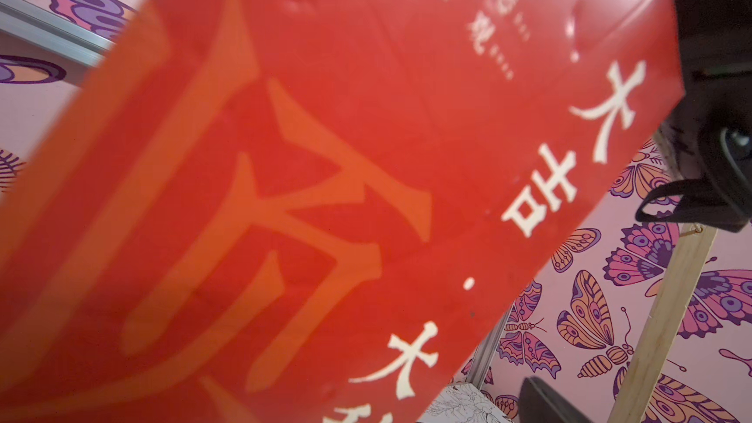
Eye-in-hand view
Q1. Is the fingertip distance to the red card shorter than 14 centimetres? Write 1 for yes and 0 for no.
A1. 1

